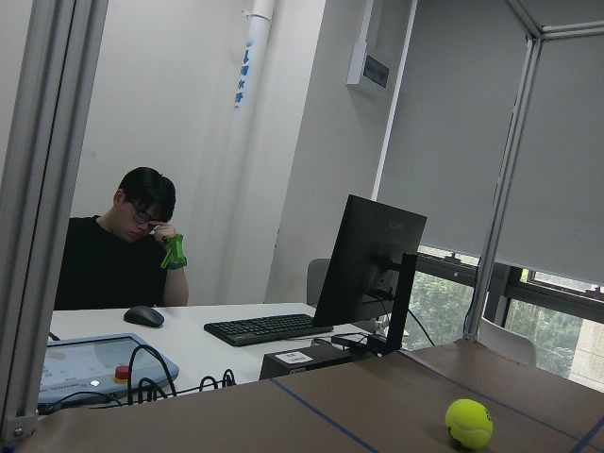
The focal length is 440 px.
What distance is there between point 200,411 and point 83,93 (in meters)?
0.449

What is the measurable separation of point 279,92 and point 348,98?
41.0cm

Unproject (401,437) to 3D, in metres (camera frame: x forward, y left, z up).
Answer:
(0.696, -0.158, -0.333)

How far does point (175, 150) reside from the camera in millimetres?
2336

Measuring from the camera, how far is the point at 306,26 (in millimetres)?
2291

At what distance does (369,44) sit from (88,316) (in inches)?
80.91

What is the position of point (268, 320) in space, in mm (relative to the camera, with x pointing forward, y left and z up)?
(1400, 107, -294)

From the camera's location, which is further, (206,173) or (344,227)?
(206,173)

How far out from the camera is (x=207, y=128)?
8.008ft

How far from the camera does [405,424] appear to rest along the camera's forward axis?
74.3 cm

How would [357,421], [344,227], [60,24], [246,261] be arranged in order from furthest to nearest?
[246,261] > [344,227] > [357,421] > [60,24]

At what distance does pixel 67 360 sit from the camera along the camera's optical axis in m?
0.873

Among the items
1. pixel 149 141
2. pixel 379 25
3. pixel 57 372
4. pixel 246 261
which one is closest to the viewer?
pixel 57 372

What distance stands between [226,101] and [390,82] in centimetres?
103.6

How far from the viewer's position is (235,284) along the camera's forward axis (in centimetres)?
242.3

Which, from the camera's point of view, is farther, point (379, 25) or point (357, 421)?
point (379, 25)

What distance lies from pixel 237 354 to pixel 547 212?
1828 mm

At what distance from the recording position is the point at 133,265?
1.441 metres

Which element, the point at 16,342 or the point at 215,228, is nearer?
the point at 16,342

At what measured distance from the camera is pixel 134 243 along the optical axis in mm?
1446

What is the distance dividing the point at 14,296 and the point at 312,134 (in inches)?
79.56

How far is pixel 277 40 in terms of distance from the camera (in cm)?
239.0

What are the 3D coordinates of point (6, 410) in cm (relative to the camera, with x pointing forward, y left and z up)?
(44.4, 30.2, -18.6)
